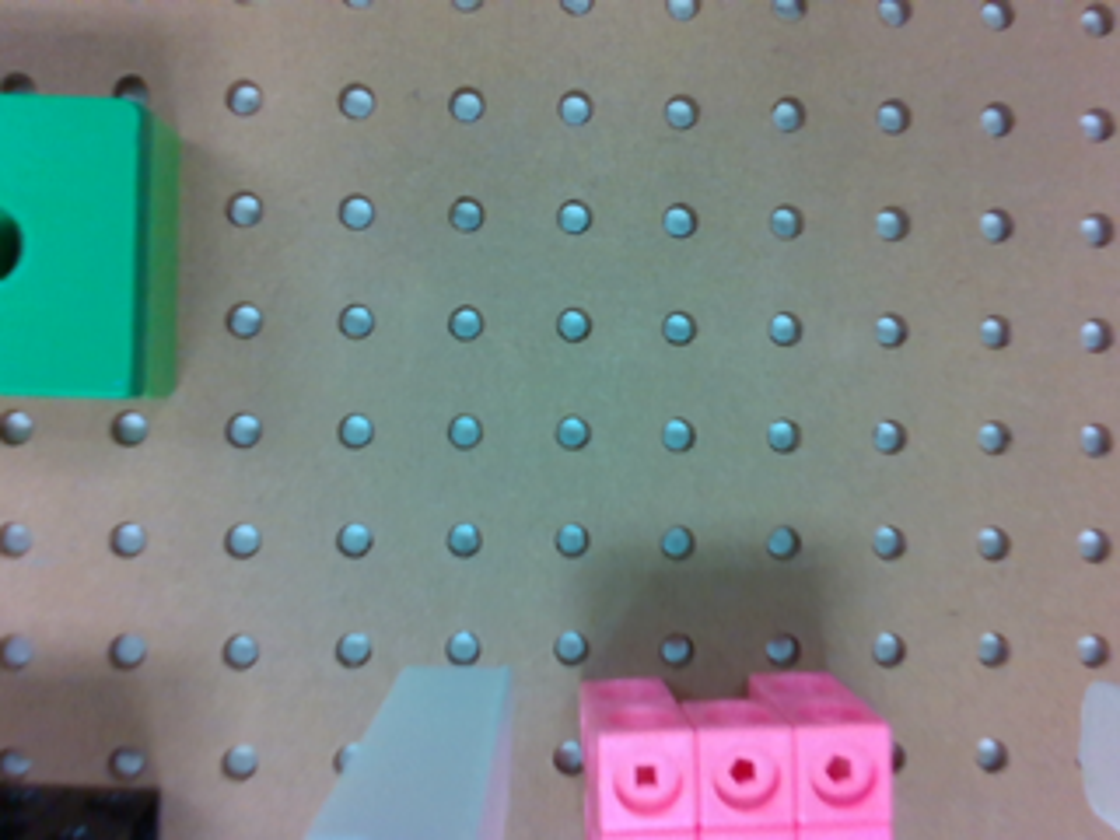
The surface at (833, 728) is 0.04 m above the table.
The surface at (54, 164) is 0.03 m above the table.
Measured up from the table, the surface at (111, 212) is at 0.03 m.
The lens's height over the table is 0.25 m.
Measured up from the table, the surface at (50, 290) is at 0.03 m.
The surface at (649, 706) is 0.02 m above the table.
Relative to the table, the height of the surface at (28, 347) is 0.03 m.
